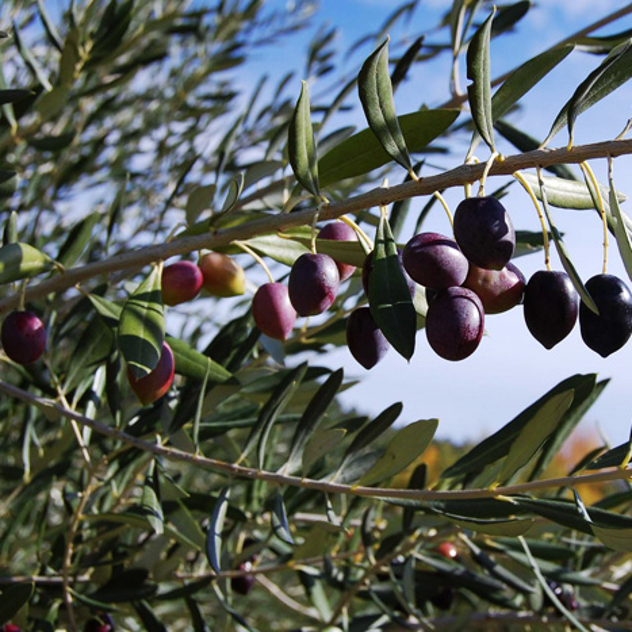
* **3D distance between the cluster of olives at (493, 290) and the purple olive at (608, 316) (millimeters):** 31
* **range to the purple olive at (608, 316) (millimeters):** 323
